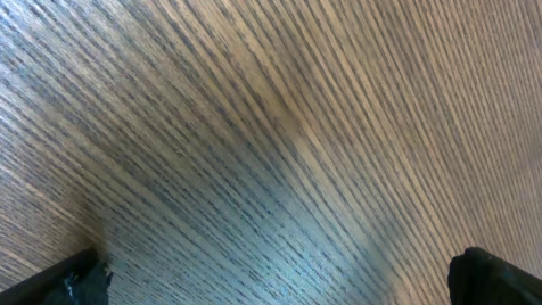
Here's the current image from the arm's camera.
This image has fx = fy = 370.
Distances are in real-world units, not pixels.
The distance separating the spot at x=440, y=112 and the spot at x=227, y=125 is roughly 7.5 centimetres.
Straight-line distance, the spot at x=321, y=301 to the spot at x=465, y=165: 7.5 centimetres.
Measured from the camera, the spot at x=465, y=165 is 13.9 centimetres away.
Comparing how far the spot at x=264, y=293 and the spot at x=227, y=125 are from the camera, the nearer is the spot at x=227, y=125.
